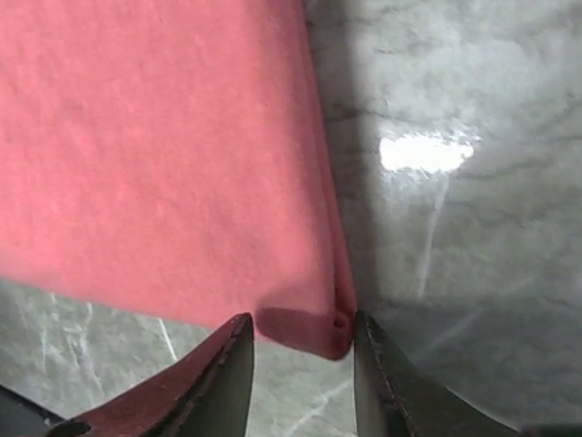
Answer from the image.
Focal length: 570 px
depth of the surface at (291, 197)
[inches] 5 inches
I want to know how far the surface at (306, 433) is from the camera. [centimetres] 18 centimetres
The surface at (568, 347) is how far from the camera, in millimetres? 114 millimetres
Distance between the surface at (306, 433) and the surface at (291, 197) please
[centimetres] 9 centimetres
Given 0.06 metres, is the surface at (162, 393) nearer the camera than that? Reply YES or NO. NO
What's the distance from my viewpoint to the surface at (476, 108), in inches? 4 inches
